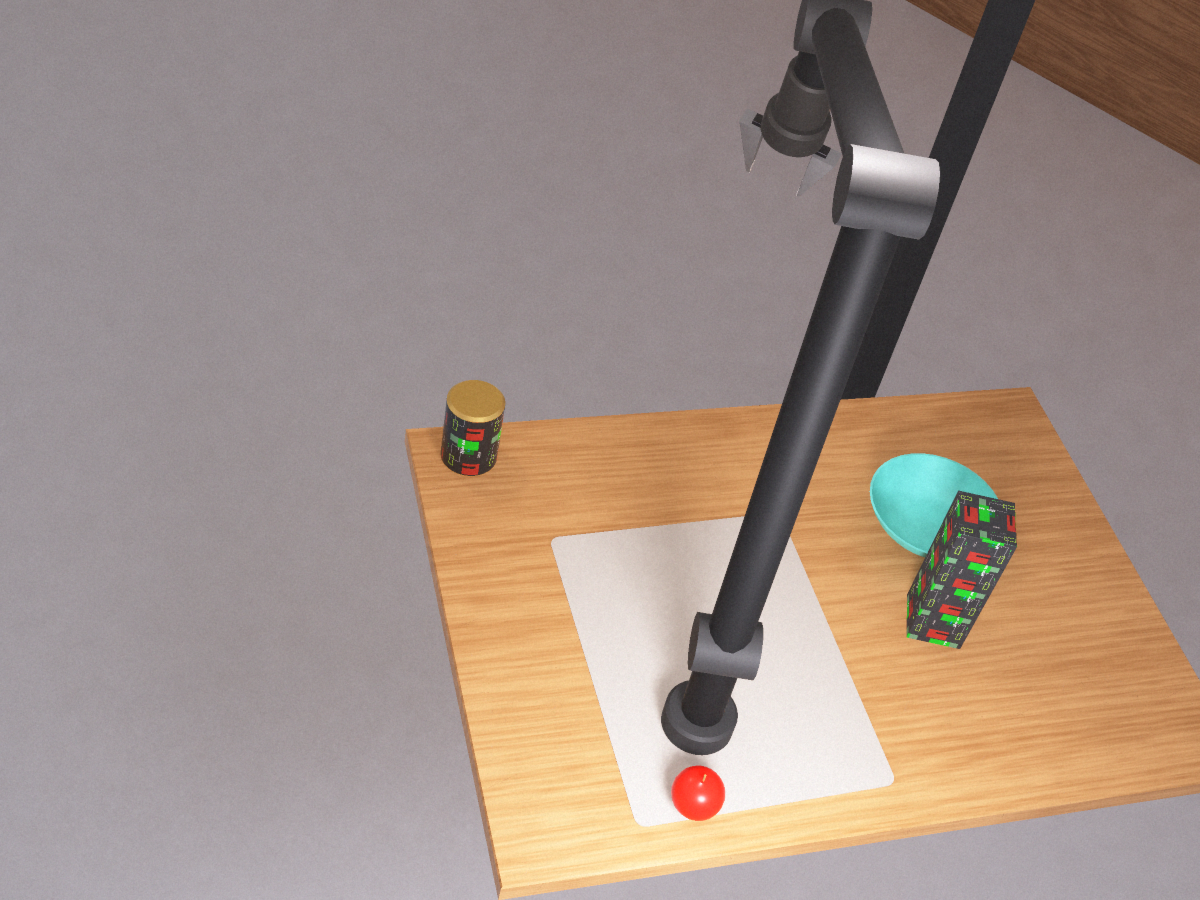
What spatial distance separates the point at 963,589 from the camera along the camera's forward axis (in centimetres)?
182.8

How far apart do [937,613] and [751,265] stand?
208.1 cm

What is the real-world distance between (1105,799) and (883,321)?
1504 millimetres

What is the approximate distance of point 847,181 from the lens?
120.9 cm

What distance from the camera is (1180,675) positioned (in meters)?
1.936

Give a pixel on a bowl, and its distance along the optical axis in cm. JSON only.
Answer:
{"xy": [920, 496], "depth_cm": 207.1}

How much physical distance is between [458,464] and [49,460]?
4.761ft

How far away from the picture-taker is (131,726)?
106.42 inches

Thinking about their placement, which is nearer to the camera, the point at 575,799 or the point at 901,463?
the point at 575,799

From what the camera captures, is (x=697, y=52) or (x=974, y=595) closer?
(x=974, y=595)

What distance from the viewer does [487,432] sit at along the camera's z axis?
192.1 cm

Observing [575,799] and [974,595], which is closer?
[575,799]

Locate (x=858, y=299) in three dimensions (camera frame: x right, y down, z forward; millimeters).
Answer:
(216, -126, 1278)

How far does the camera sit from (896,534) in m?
2.016

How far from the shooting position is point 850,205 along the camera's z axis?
1204mm

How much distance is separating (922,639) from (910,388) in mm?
1786

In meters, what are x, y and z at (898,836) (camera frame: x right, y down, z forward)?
(0.339, 0.439, 1.738)

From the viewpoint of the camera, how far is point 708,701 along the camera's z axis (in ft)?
5.555
